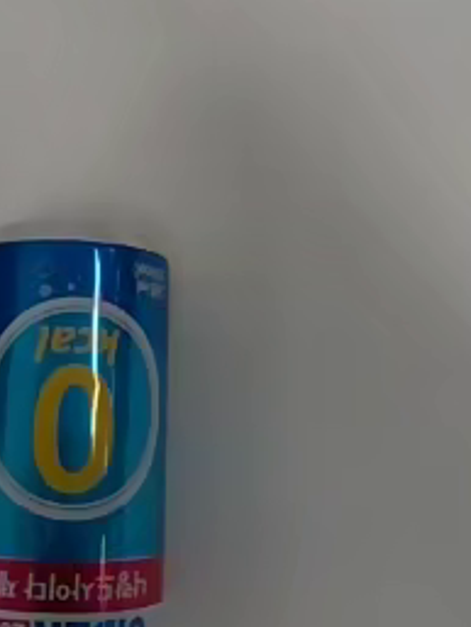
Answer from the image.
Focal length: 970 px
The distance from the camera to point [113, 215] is 0.286 m.
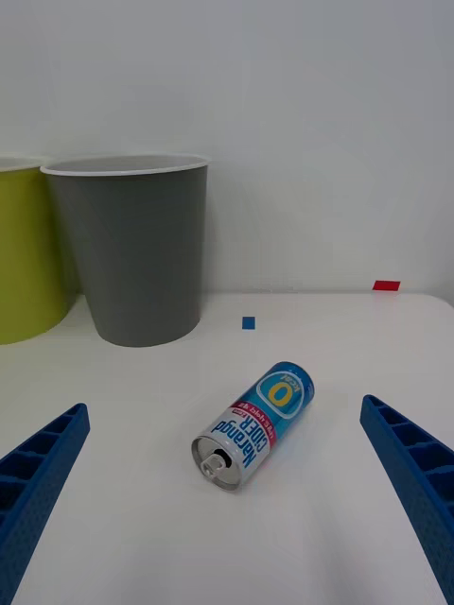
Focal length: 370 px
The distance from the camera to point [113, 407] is 0.399 m.
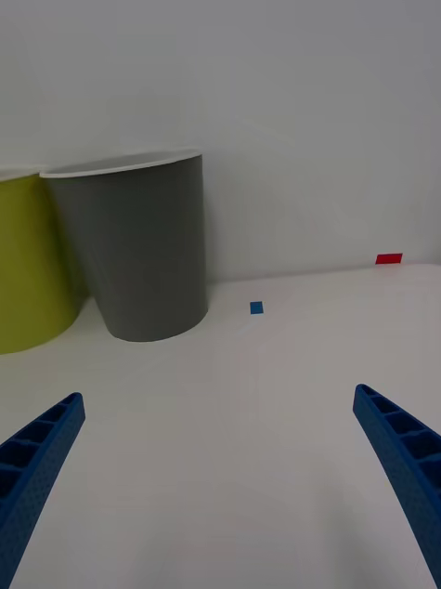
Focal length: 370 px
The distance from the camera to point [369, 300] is 0.540 m.
